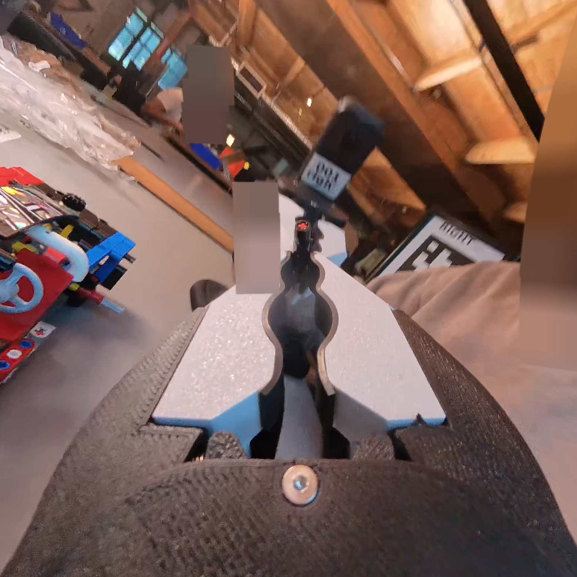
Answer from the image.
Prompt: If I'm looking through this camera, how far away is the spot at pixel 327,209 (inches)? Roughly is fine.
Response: about 10 in

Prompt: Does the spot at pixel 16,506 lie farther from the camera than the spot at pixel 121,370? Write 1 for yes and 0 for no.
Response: 0

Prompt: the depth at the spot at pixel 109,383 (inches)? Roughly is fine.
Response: about 7 in

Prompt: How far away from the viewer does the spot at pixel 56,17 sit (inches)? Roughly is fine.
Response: about 104 in

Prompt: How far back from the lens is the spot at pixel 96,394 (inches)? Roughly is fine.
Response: about 7 in

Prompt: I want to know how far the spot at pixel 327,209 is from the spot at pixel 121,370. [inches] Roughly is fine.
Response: about 8 in

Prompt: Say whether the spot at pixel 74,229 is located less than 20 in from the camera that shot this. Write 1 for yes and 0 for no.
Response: 1

